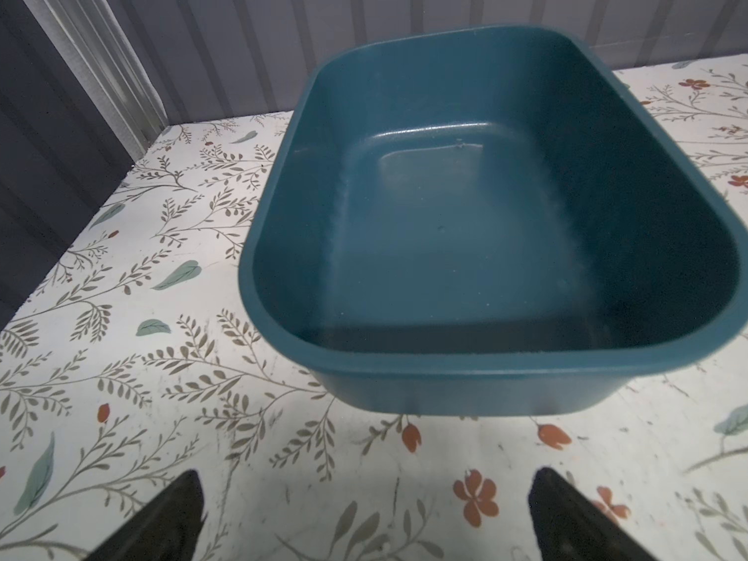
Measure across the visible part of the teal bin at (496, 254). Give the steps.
Physical span ~ 16.3 cm
Edges: (254, 220), (739, 220)
Span in pixels = 739 - 254 = 485 px
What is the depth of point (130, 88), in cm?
36.9
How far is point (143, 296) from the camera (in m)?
0.214
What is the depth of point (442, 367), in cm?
8.8
